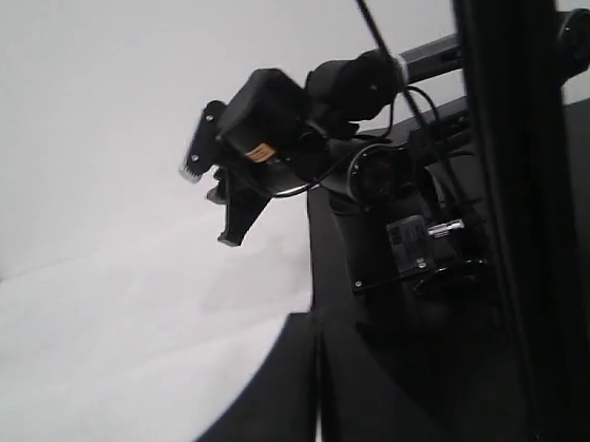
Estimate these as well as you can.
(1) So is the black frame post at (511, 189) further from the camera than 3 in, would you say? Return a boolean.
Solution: true
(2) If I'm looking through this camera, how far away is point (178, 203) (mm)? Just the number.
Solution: 910
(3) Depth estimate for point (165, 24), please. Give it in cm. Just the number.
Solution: 79
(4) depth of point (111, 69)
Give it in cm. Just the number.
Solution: 82
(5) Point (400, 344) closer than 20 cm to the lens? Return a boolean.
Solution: false
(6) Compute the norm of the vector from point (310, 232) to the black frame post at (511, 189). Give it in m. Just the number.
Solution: 0.53
